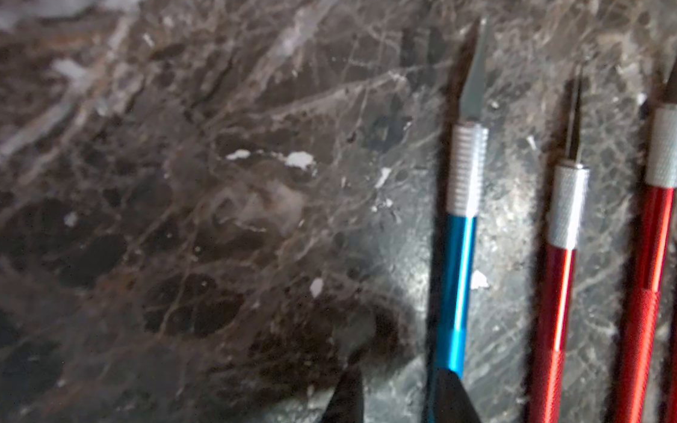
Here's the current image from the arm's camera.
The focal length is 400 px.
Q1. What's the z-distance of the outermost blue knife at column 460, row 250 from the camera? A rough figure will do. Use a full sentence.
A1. Looking through the camera, the outermost blue knife at column 460, row 250 is about 4 inches away.

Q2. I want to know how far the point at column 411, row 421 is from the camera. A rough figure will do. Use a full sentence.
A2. Seen from the camera, the point at column 411, row 421 lies at a depth of 5 inches.

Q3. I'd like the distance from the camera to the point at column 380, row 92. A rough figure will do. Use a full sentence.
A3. The distance between the lens and the point at column 380, row 92 is 4 inches.

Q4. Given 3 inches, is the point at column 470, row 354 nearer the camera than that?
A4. no

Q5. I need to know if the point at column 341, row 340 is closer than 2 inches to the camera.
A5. no

